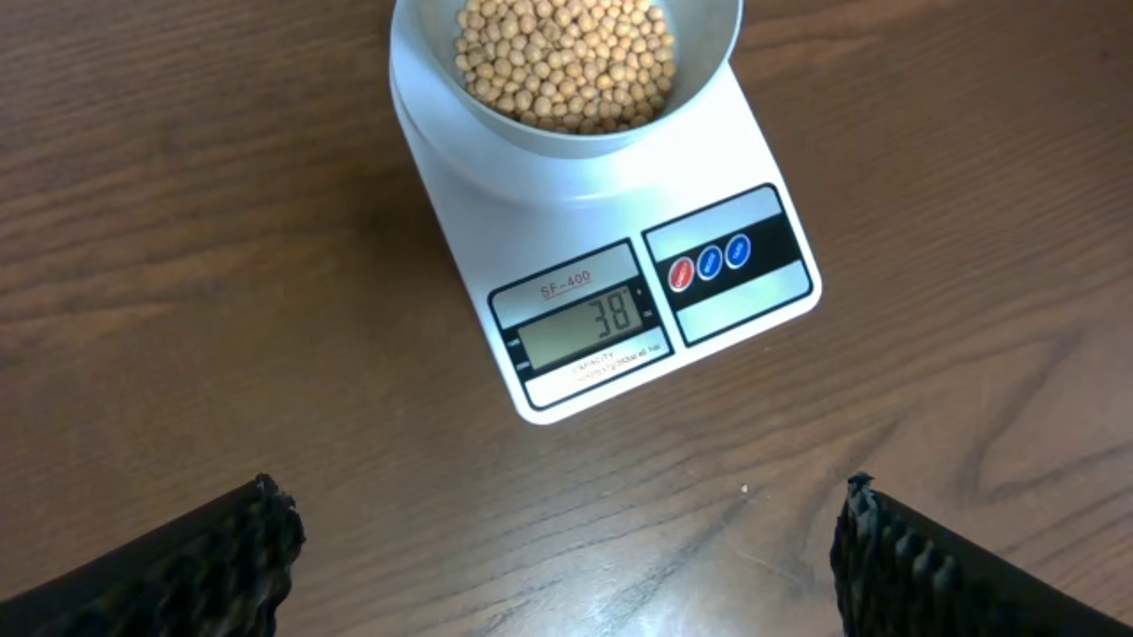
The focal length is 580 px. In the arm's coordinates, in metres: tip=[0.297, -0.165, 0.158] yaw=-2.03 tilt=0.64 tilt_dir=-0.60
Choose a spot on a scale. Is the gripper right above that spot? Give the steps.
Scale: pixel (631, 250)
Going straight down, the gripper lands at: (531, 457)
Offset right in the picture ≈ 0.041 m
Offset up in the picture ≈ 0.091 m
Picture right, in the arm's axes = (cos(yaw), sin(yaw)) = (cos(-2.03), sin(-2.03)) = (-0.443, -0.896)
Picture up, in the arm's axes = (-sin(yaw), cos(yaw)) = (0.896, -0.443)
Move = offset right × picture right + offset up × picture up = 0.041 × (-0.443, -0.896) + 0.091 × (0.896, -0.443) = (0.063, -0.077) m
Target = tip + move = (0.297, -0.165) + (0.063, -0.077) = (0.360, -0.242) m
Distance to move = √(0.063² + (-0.077)²) = 0.099 m
Lined up (within 0.02 m)? 0.099 ≥ 0.02, so no
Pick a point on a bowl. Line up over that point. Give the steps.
Bowl: pixel (698, 62)
Going straight down, the gripper lands at: (531, 457)
Offset right in the picture ≈ 0.059 m
Offset up in the picture ≈ 0.155 m
Picture right, in the arm's axes = (cos(yaw), sin(yaw)) = (cos(-2.03), sin(-2.03)) = (-0.443, -0.896)
Picture up, in the arm's axes = (-sin(yaw), cos(yaw)) = (0.896, -0.443)
Move = offset right × picture right + offset up × picture up = 0.059 × (-0.443, -0.896) + 0.155 × (0.896, -0.443) = (0.113, -0.122) m
Target = tip + move = (0.297, -0.165) + (0.113, -0.122) = (0.410, -0.287) m
Distance to move = √(0.113² + (-0.122)²) = 0.166 m
Lined up already (within 0.02 m)? 0.166 ≥ 0.02, so no
